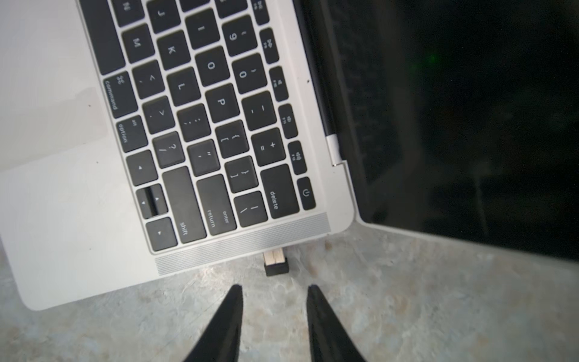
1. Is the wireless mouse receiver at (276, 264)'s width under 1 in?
yes
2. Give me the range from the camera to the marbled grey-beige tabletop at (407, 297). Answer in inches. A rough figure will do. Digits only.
5
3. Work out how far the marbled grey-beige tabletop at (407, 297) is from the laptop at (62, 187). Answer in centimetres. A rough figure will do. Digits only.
22
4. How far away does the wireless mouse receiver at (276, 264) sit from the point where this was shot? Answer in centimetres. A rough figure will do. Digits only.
12
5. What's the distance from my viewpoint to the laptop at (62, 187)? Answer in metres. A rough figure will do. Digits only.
0.12
